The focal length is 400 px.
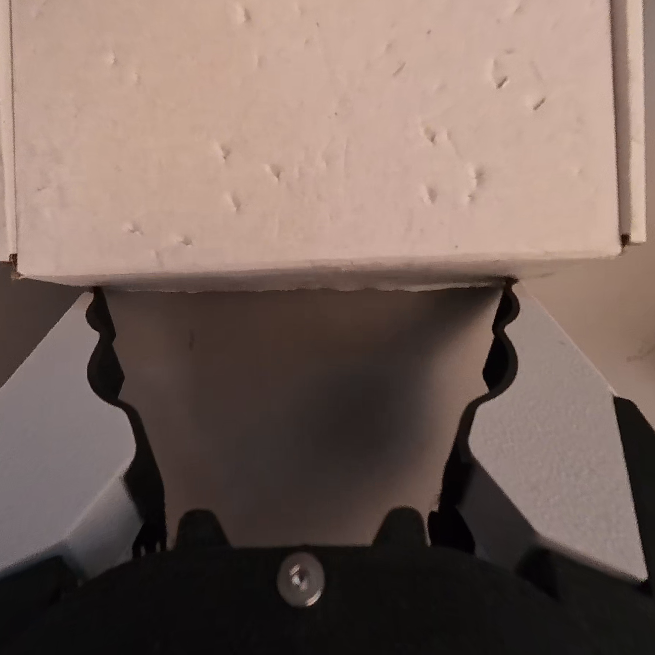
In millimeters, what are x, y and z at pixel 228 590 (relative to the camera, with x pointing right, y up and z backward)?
(-12, -32, -51)

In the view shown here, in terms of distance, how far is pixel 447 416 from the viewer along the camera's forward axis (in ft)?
0.50

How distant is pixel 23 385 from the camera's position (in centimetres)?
8.2

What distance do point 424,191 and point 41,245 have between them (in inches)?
3.69

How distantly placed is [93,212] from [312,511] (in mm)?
123

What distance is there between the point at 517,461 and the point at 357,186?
2.61 inches

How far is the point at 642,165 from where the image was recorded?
0.316 ft

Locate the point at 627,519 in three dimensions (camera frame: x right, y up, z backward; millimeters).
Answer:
(45, -29, -65)

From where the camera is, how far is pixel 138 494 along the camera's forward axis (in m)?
0.07

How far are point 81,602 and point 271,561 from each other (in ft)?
0.07

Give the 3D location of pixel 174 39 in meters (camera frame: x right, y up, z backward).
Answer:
(-0.037, 0.070, -0.089)

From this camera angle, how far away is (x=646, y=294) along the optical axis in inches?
6.12

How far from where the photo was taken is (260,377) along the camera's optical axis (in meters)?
0.15

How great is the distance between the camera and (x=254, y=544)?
0.15 metres

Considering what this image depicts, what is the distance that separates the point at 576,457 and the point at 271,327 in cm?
10.1

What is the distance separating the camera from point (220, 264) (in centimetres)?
9.4

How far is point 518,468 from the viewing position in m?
0.07
